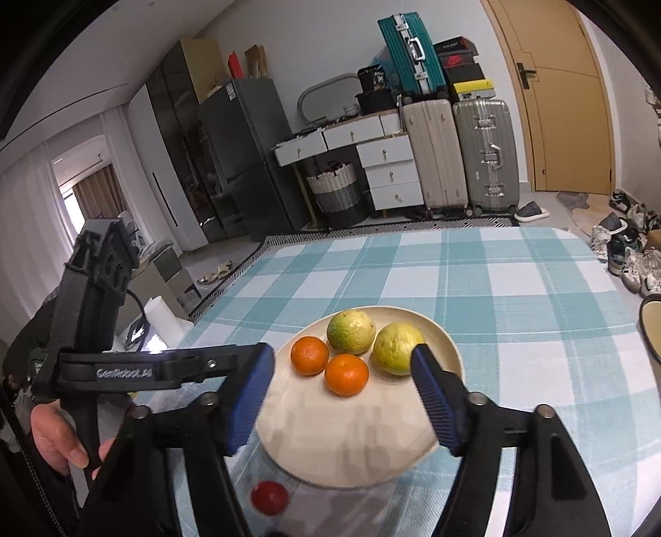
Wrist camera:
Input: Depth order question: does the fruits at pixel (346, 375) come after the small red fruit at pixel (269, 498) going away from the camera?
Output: yep
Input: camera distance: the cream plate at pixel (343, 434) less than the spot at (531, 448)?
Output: nope
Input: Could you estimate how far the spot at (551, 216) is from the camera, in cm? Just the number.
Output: 136
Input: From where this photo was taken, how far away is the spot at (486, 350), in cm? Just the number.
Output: 23
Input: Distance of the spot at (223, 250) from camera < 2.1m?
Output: nope
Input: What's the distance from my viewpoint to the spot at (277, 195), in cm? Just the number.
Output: 222
